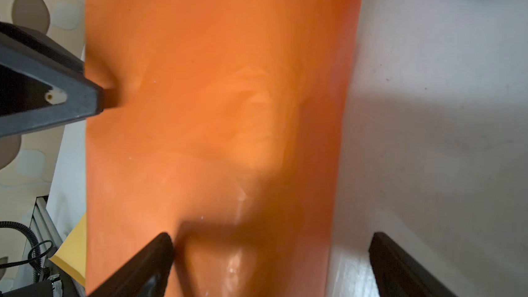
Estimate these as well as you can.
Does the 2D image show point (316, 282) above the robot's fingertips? No.
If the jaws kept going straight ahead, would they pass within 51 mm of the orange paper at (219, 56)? no
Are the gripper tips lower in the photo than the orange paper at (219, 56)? Yes.
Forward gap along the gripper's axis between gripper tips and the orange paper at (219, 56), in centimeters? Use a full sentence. To be level with the orange paper at (219, 56), the gripper must still advance 3 cm.
